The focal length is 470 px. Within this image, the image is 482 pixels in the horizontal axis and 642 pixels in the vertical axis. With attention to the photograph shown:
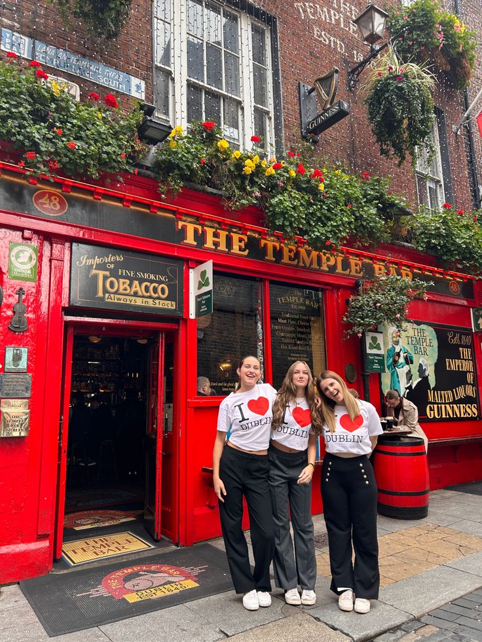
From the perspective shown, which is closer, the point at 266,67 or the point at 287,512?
the point at 287,512

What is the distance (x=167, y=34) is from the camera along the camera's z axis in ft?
23.8

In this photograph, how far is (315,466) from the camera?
6531 mm

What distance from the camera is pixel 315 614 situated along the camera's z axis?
11.7 feet

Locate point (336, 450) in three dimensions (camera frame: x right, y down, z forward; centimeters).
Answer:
(77, 104, 374)

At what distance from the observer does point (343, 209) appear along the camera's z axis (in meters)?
6.72

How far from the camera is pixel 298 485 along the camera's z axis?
388 cm

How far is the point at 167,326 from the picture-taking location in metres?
5.73

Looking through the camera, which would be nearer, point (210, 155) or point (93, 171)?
point (93, 171)

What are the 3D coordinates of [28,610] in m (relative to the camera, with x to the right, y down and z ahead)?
(-1.68, 2.30, 3.71)

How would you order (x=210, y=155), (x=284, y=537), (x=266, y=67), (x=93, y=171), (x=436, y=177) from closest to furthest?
(x=284, y=537), (x=93, y=171), (x=210, y=155), (x=266, y=67), (x=436, y=177)

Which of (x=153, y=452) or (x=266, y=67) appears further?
(x=266, y=67)

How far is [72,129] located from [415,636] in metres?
5.39

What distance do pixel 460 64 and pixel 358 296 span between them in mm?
6611

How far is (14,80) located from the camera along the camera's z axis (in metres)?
4.62

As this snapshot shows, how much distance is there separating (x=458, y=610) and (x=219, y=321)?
3989 mm

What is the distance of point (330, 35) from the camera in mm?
9117

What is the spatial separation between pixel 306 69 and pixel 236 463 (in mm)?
7643

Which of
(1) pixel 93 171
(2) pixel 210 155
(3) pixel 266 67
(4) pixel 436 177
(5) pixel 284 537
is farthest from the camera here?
(4) pixel 436 177

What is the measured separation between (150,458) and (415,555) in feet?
10.5

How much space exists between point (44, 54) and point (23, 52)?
25 cm

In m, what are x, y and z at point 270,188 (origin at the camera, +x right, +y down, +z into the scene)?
(0.42, -1.85, 6.53)

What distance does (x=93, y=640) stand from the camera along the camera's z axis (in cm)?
323
